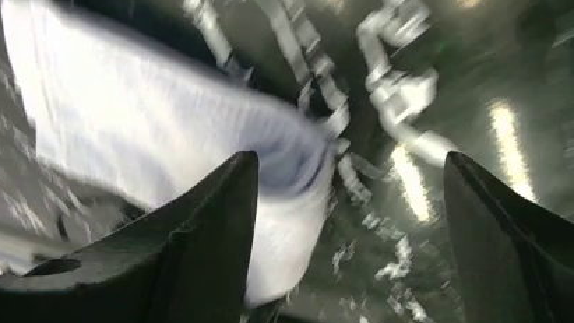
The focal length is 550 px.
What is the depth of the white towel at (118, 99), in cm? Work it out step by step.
True span: about 17.6 cm
Edge pixels: (3, 19), (317, 238)
Apparent span = sqrt((317 - 3)^2 + (238 - 19)^2) = 383 px
Depth = focal length * true span / apparent span = 550 * 17.6 / 383 = 25.3 cm
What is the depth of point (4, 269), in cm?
75.8
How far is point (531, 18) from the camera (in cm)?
15.1
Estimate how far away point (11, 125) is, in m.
0.379
